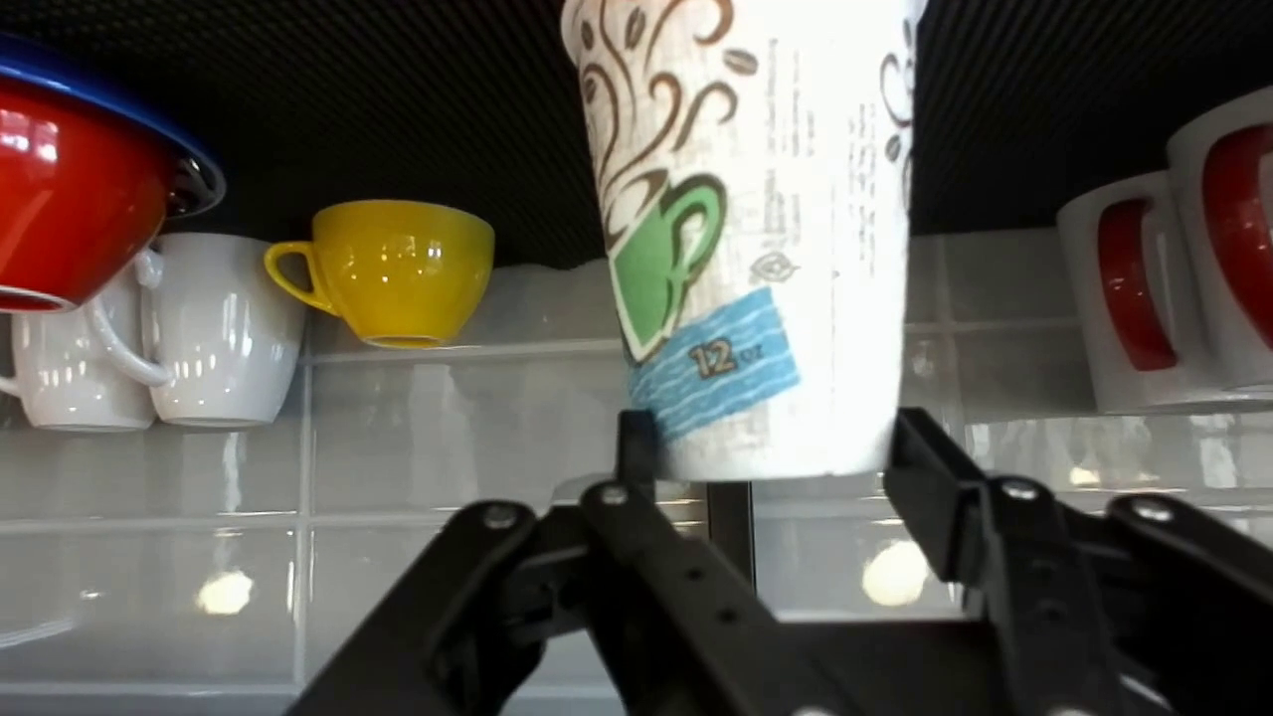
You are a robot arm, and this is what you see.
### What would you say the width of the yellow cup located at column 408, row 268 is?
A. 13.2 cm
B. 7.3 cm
B.

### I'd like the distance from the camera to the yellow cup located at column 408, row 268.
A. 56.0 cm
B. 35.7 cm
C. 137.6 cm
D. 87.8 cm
B.

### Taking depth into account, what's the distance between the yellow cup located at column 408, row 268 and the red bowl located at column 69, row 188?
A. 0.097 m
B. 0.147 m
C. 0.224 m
B.

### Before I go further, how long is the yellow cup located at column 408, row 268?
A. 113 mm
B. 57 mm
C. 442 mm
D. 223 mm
A.

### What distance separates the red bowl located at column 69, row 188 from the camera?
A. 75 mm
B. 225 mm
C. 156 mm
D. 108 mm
B.

